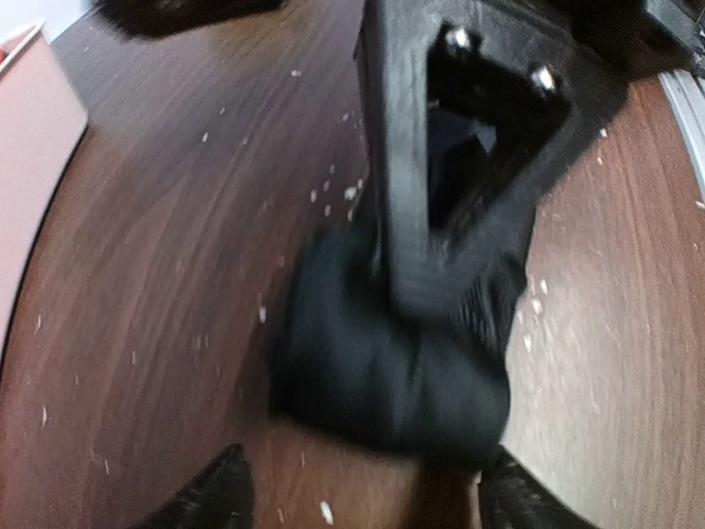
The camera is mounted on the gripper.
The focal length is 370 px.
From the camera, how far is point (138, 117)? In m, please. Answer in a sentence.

The range from the camera to point (138, 117) is 0.194 m.

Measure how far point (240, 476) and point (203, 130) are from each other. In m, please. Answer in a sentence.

distance from point (240, 476) to point (203, 130) is roughly 0.171 m

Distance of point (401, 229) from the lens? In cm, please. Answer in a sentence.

From the lens, point (401, 229) is about 8.0 cm away.

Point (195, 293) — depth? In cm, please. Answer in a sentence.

The distance between the lens and point (195, 293) is 13.6 cm.

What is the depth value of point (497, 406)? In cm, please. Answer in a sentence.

Point (497, 406) appears at a camera distance of 9.1 cm.

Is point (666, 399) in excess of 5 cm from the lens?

yes

